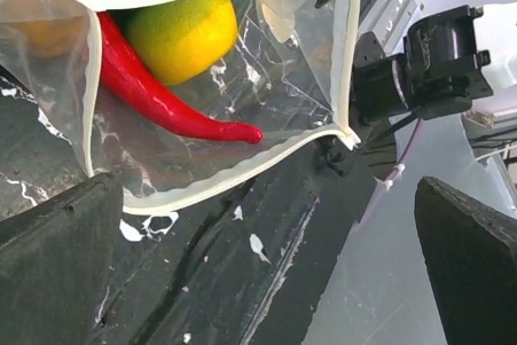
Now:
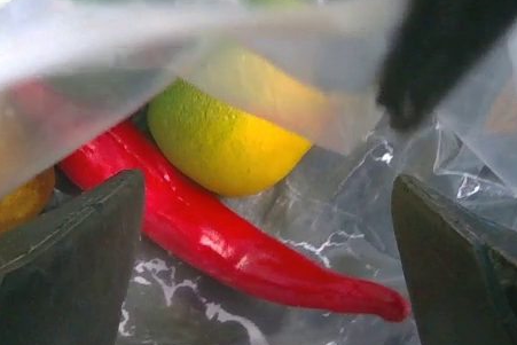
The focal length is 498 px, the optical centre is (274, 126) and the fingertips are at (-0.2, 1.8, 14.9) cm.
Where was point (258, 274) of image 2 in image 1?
[181, 119]
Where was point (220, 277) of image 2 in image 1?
[158, 121]
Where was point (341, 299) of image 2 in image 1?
[228, 132]
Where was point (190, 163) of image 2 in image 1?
[154, 53]
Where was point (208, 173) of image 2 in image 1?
[162, 61]
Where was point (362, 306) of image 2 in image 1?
[238, 135]
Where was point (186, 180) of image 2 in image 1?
[144, 65]
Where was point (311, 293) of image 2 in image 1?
[210, 130]
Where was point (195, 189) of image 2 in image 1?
[149, 71]
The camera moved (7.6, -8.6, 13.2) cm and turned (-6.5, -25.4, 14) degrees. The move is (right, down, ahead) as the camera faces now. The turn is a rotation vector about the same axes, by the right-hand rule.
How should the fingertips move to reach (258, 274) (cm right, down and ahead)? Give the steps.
Same point in image 1: (181, 119)
Lens distortion: small
Corrected for the turn = (181, 119) rotated by (6.5, 25.4, -14) degrees = (398, 57)
Disparity in y = 57 − 274 = -217 px
Pixels from centre = 57 − 126 = -69 px
Depth = (focal length × move down − pixels from centre × move ahead) ÷ disparity = (498 × (-8.6) − (-69) × 13.2) ÷ (-217) = (-4282.8 − (-910.8)) ÷ (-217) = -3372 ÷ (-217) = 15.5 cm
Right of the camera = (x − centre x) × depth ÷ focal length = (258 − 274) × 15.5 ÷ 498 = -0.5 cm
Down from the camera = (y − centre y) × depth ÷ focal length = (274 − 126) × 15.5 ÷ 498 = 4.6 cm
Offset = (right, down, depth) − fingertips = (-0.5, 4.6, 15.5) − (-0.2, 1.8, 14.9) = (-0.3, 2.8, 0.6) cm
Would the fingertips close on that exact spot? no
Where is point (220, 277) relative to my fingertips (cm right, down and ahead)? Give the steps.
Same point in image 1: (158, 121)
Lens distortion: small
Corrected for the turn = (158, 121) rotated by (6.5, 25.4, -14) degrees = (376, 65)
Disparity in y = 65 − 277 = -212 px
Pixels from centre = 65 − 126 = -61 px
Depth = (focal length × move down − pixels from centre × move ahead) ÷ disparity = (498 × (-8.6) − (-61) × 13.2) ÷ (-212) = (-4282.8 − (-805.2)) ÷ (-212) = -3477.6 ÷ (-212) = 16.4 cm
Right of the camera = (x − centre x) × depth ÷ focal length = (220 − 274) × 16.4 ÷ 498 = -1.8 cm
Down from the camera = (y − centre y) × depth ÷ focal length = (277 − 126) × 16.4 ÷ 498 = 5.0 cm
Offset = (right, down, depth) − fingertips = (-1.8, 5.0, 16.4) − (-0.2, 1.8, 14.9) = (-1.6, 3.2, 1.5) cm
Would the fingertips close on that exact spot? no
